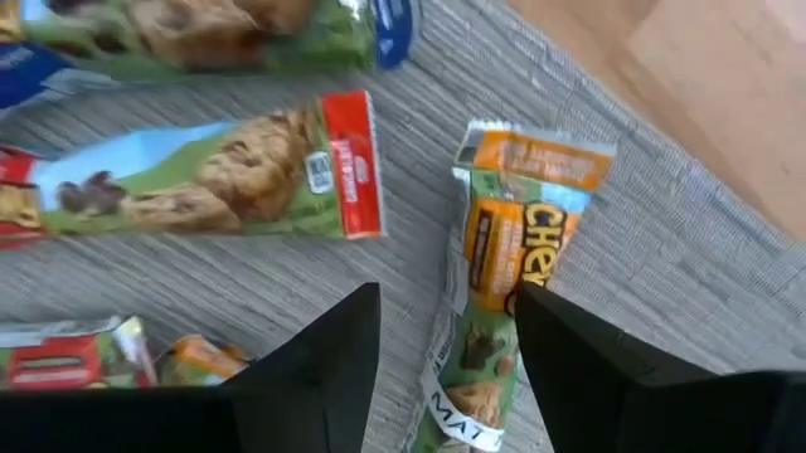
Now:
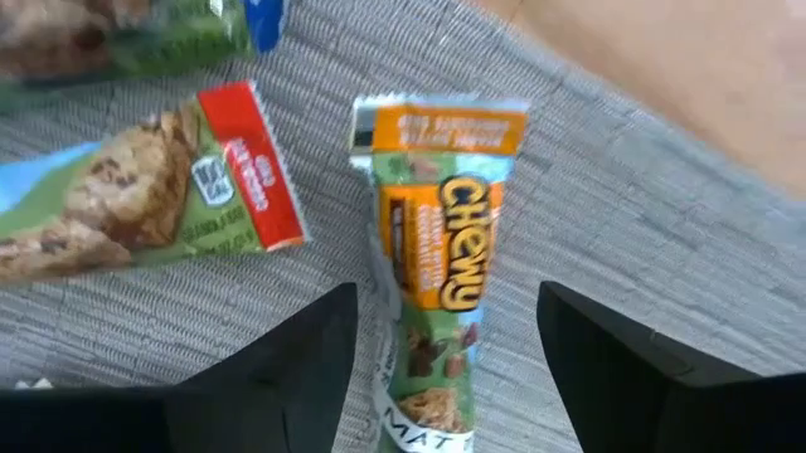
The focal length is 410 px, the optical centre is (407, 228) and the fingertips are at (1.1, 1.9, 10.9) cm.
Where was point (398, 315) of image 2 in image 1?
[461, 311]
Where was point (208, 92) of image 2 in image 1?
[331, 97]
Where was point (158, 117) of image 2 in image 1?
[284, 112]
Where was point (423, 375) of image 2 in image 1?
[475, 369]
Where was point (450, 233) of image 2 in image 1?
[525, 249]
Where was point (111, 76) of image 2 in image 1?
[255, 72]
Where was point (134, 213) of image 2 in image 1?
[253, 190]
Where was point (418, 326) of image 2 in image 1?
[481, 324]
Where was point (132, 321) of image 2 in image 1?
[213, 280]
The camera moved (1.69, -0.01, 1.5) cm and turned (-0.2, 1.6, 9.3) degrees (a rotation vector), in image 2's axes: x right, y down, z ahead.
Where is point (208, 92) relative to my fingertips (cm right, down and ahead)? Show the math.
Match in image 1: (331, 97)
Lens distortion: small
Corrected for the turn = (331, 97) rotated by (0.2, -1.6, -9.3) degrees = (299, 110)
Shift in x = 299 - 208 = 91 px
Pixels from centre = 299 - 407 = -108 px
Depth = (focal length * move right - pixels from centre * move ahead) / shift = (410 * 1.69 - (-108) * 1.5) / 91 = (692.9 - (-162)) / 91 = 854.9 / 91 = 9.4 cm
Right of the camera = (x - centre x) * depth / focal length = (208 - 407) * 9.4 / 410 = -4.6 cm
Down from the camera = (y - centre y) * depth / focal length = (92 - 228) * 9.4 / 410 = -3.1 cm
Offset = (right, down, depth) - fingertips = (-4.6, -3.1, 9.4) - (1.1, 1.9, 10.9) = (-5.7, -5.0, -1.5) cm
Between the fingers? no
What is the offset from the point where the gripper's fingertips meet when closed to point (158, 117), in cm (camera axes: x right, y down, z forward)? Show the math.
Match in image 1: (284, 112)
Lens distortion: small
Corrected for the turn = (284, 112) rotated by (0.2, -1.6, -9.3) degrees = (254, 132)
Shift in x = 254 - 158 = 96 px
Pixels from centre = 254 - 407 = -153 px
Depth = (focal length * move right - pixels from centre * move ahead) / shift = (410 * 1.69 - (-153) * 1.5) / 96 = (692.9 - (-229.5)) / 96 = 922.4 / 96 = 9.6 cm
Right of the camera = (x - centre x) * depth / focal length = (158 - 407) * 9.6 / 410 = -5.8 cm
Down from the camera = (y - centre y) * depth / focal length = (117 - 228) * 9.6 / 410 = -2.6 cm
Offset = (right, down, depth) - fingertips = (-5.8, -2.6, 9.6) - (1.1, 1.9, 10.9) = (-6.9, -4.5, -1.3) cm
Between the fingers? no
